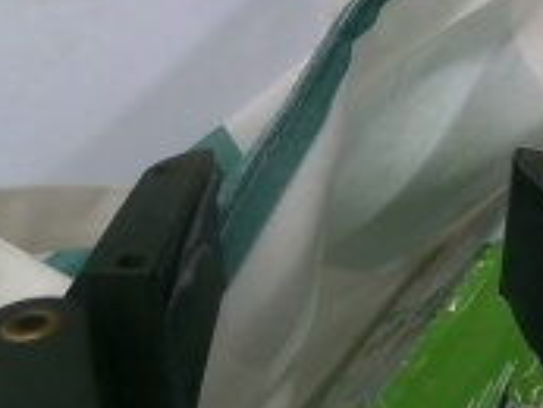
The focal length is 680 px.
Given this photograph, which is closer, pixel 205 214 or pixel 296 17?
pixel 205 214

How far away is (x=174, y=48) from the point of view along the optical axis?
0.332 m

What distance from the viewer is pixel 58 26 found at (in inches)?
13.42

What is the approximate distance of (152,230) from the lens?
82 millimetres

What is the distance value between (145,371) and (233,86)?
0.258m

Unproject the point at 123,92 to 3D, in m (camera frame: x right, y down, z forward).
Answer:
(-0.070, -0.053, 0.323)

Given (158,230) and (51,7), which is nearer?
(158,230)

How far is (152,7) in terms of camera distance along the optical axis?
344 mm

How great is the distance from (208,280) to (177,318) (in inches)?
0.61

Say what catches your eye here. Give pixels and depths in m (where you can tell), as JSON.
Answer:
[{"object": "bag", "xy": [371, 51], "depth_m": 0.161}, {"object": "packet", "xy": [450, 397]}]

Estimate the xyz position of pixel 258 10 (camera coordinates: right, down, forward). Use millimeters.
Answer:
(-6, -98, 340)

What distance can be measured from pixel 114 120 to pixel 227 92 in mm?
54

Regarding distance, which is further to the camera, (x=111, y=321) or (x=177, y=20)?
(x=177, y=20)

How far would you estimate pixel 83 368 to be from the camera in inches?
2.49

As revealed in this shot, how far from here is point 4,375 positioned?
0.063 meters

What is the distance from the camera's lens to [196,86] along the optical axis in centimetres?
32.3

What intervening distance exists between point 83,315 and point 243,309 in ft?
0.184

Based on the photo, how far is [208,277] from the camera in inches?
3.71
